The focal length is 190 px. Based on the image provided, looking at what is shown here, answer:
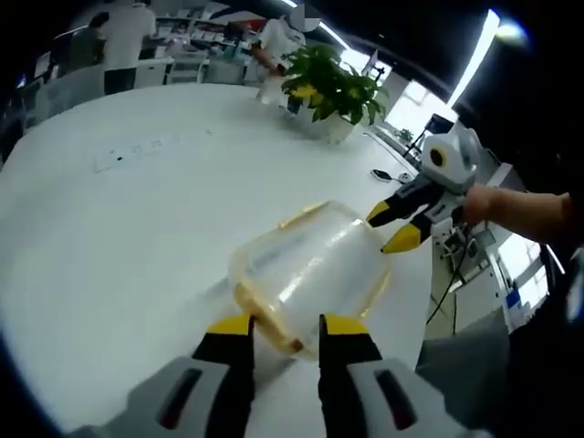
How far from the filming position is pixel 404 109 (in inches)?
143.10

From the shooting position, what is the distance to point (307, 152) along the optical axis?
494mm

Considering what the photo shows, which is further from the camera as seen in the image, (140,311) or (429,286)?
(429,286)

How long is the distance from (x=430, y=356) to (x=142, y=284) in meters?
0.428

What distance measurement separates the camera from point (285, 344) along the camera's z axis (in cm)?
11.1

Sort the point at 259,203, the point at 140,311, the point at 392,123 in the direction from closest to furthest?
the point at 140,311
the point at 259,203
the point at 392,123

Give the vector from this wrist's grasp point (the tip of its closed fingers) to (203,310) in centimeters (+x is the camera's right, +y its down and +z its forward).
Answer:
(-8.0, 3.1, 3.6)

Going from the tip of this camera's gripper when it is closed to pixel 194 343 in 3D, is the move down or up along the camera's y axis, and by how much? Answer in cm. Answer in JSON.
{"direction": "down", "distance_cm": 5.6}

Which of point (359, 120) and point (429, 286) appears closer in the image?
point (429, 286)

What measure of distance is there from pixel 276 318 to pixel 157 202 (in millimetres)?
213

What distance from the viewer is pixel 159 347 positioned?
116 millimetres

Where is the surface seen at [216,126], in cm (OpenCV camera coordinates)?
(-18.1, -24.6, 40.9)

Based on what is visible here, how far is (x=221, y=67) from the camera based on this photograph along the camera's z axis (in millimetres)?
2005

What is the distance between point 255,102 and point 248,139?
399 mm

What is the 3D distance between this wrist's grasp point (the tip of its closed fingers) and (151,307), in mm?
132

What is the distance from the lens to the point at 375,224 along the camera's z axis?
250 mm

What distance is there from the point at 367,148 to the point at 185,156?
2.880 feet

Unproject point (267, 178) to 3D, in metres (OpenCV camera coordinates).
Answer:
(-0.040, -0.085, 0.339)

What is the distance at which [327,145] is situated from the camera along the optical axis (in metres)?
0.609

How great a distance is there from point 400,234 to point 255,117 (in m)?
0.554

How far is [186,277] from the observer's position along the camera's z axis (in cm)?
17.3

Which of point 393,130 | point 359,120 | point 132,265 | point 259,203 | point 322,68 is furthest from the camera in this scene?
point 393,130

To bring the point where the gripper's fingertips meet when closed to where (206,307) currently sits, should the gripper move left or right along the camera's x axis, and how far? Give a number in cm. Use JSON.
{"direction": "left", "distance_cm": 7.8}

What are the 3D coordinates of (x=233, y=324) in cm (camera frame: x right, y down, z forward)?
(-3.2, 5.5, 9.4)

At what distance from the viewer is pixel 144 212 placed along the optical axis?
19.4 cm

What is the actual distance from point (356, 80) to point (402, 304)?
580 mm

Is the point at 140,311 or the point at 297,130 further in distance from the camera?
the point at 297,130
